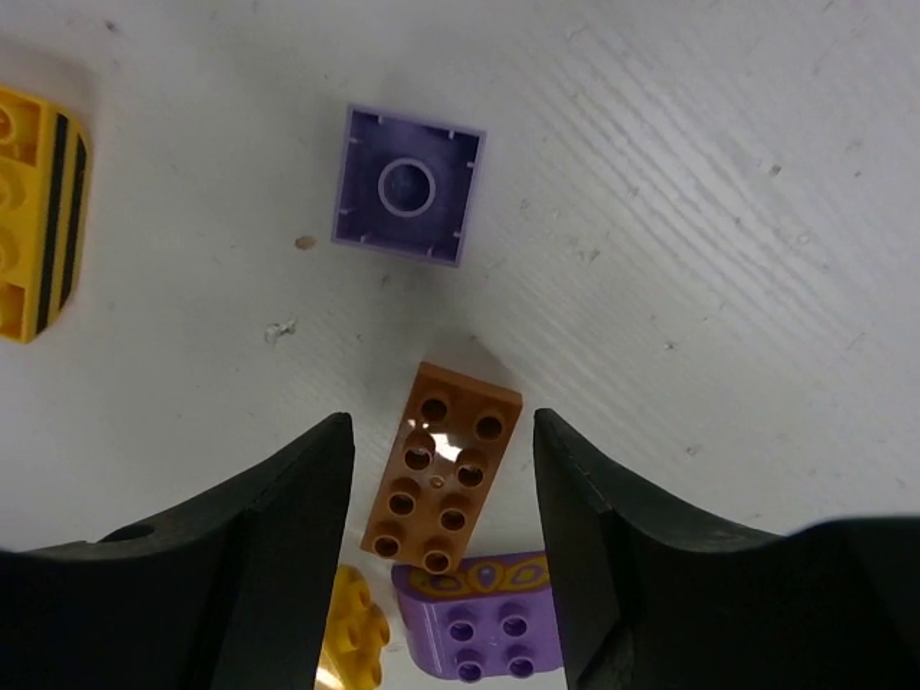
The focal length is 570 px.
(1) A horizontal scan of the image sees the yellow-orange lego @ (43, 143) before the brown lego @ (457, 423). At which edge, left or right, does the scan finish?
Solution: right
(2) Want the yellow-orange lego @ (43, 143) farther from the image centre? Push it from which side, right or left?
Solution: right
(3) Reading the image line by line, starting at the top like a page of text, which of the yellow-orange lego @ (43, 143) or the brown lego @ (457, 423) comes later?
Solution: the brown lego
